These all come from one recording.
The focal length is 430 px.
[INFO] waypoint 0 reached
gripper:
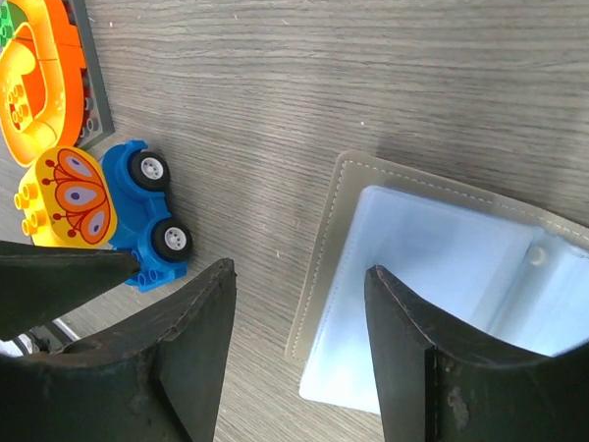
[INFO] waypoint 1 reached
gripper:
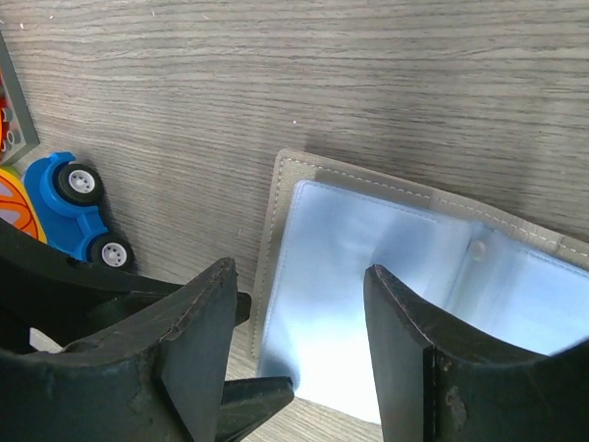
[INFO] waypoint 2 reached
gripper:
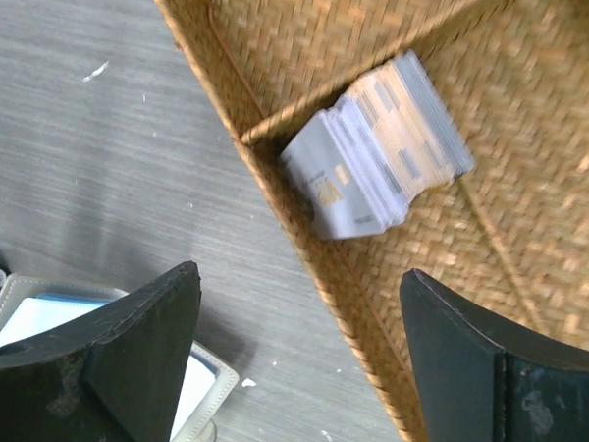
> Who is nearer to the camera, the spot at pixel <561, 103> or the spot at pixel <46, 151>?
The spot at pixel <561, 103>.
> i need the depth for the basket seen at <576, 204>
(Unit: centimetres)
22.2 centimetres.
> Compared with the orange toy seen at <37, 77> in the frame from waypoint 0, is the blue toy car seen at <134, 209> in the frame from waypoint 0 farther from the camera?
No.
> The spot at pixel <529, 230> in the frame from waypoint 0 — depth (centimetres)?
14.5 centimetres.
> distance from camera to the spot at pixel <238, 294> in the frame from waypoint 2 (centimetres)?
29.3 centimetres.
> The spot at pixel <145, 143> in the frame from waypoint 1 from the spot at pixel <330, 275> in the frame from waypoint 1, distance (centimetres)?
13.6 centimetres.
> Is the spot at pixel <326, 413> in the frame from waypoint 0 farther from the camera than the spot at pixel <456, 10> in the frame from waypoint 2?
Yes.
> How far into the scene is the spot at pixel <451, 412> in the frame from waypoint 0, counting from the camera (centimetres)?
6.1 centimetres.
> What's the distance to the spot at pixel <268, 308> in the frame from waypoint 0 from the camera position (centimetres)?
24.6 centimetres.
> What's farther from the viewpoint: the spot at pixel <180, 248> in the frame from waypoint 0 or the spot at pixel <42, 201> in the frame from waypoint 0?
The spot at pixel <180, 248> in the frame from waypoint 0.
